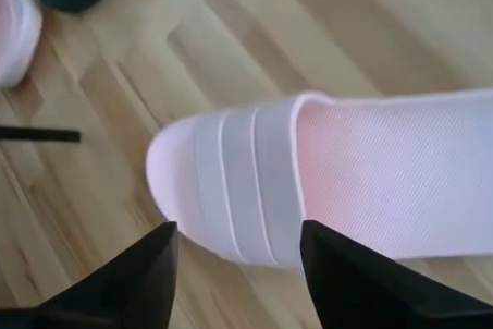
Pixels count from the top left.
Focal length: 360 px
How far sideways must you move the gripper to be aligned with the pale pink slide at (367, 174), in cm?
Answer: right 8.7 cm
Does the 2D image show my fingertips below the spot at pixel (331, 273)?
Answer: no
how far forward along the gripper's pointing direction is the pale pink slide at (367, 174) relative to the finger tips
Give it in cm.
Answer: approximately 11.2 cm
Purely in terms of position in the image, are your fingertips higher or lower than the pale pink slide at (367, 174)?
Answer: lower
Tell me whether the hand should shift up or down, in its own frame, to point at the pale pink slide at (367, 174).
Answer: down
